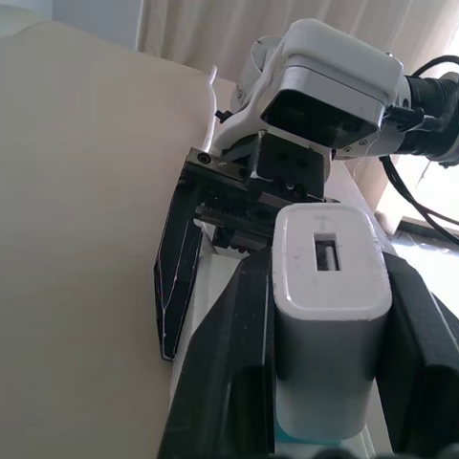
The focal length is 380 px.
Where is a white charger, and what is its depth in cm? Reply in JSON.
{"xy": [331, 320], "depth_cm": 6.8}
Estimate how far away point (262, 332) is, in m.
0.063
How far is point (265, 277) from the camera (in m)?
0.078
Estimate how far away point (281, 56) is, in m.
0.139
